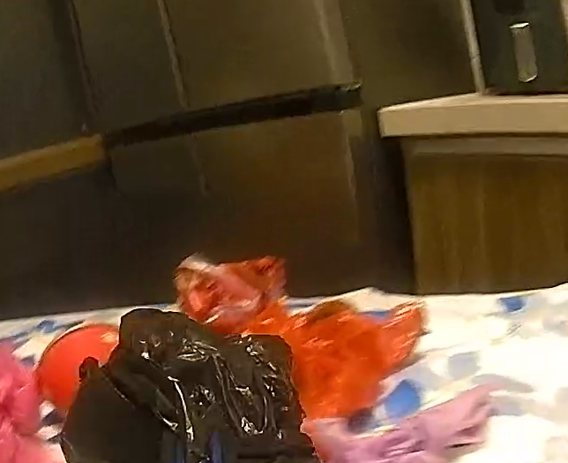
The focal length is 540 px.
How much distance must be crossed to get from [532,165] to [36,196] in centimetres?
109.0

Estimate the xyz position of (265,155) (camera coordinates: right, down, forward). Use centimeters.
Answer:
(-3.3, -14.1, 100.2)

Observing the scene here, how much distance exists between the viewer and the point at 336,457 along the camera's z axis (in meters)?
0.239

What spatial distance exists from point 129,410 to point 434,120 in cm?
86.3

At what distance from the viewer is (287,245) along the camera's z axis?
3.405 feet

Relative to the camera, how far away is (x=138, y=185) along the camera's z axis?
4.199 ft

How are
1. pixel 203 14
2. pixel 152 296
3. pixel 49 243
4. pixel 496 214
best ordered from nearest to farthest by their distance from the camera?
1. pixel 496 214
2. pixel 203 14
3. pixel 49 243
4. pixel 152 296

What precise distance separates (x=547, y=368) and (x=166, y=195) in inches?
39.09

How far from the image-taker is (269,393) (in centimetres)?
13.5

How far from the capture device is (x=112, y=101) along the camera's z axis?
1.244 m

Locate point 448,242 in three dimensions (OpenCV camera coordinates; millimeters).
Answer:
(300, 13, 965)

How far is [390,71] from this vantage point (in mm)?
996

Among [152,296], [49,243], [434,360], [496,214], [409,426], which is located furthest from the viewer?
[152,296]

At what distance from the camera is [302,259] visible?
1028mm

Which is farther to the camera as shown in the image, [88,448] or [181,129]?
[181,129]

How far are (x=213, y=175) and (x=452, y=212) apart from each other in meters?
0.476

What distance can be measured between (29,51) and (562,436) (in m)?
1.389

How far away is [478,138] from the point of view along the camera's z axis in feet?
2.861

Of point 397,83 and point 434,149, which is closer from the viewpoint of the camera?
point 434,149

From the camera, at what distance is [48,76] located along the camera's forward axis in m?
1.289

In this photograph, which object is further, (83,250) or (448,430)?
(83,250)

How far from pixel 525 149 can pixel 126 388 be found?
2.759 feet

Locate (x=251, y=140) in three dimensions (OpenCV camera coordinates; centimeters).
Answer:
(-5.7, -16.9, 101.0)
